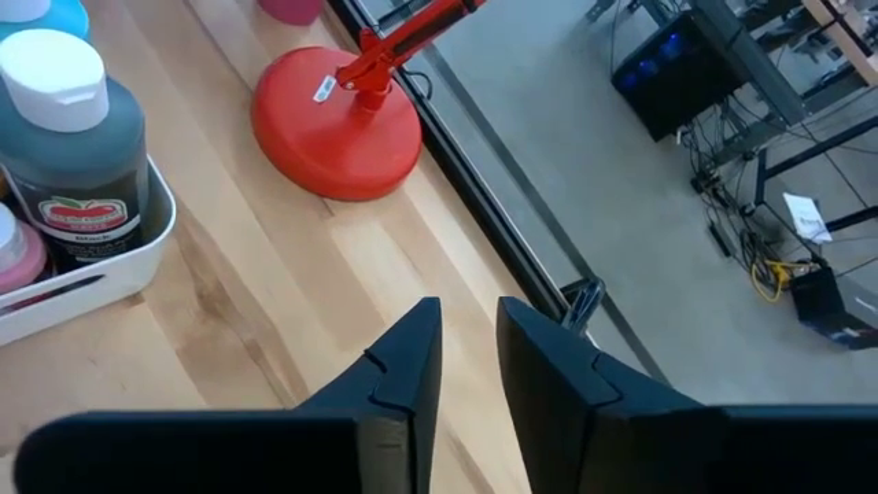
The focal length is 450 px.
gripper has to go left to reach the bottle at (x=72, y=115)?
Yes.
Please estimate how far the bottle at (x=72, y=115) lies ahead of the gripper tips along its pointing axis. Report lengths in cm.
6.2
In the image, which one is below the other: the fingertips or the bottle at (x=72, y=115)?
The fingertips.
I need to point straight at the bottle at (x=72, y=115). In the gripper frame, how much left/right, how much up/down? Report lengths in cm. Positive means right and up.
-13.7, 4.3
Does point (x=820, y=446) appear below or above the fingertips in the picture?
Below.
